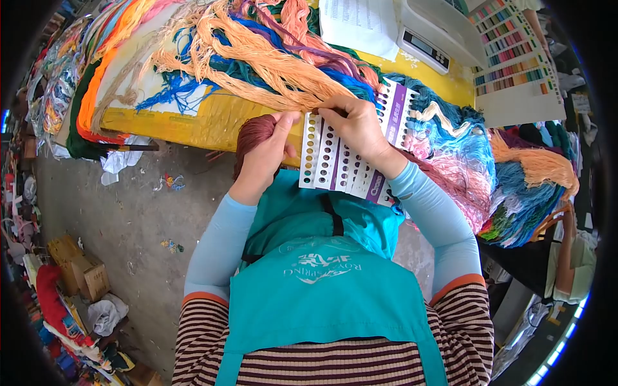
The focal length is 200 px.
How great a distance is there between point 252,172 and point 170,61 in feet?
1.128

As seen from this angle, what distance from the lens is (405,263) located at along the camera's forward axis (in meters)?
1.112

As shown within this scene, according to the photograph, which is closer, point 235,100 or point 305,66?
point 305,66

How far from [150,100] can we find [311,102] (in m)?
0.368

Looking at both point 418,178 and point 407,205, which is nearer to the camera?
point 418,178

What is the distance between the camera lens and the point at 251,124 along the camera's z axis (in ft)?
0.885

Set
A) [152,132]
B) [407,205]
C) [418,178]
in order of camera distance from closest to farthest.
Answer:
1. [418,178]
2. [407,205]
3. [152,132]

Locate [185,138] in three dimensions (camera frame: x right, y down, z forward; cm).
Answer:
(-23.3, -10.2, 33.8)

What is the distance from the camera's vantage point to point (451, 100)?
362mm

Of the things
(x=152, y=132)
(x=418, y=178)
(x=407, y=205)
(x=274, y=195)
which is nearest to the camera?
(x=418, y=178)

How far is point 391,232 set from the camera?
48.9 centimetres

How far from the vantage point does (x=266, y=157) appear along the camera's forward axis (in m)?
0.274

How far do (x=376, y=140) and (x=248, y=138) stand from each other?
0.622 ft

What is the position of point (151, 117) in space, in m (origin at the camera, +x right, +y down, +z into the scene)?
(-0.336, -0.161, 0.329)

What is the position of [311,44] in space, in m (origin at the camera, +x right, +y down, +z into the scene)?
(0.020, -0.292, 0.323)

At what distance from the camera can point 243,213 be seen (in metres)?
0.301

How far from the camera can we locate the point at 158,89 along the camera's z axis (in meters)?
0.322

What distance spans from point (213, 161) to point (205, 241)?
0.819 m

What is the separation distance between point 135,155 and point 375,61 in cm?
130.2

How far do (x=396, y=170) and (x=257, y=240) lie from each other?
0.346 meters

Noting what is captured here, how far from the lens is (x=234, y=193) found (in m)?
0.276

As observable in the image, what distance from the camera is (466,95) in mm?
366
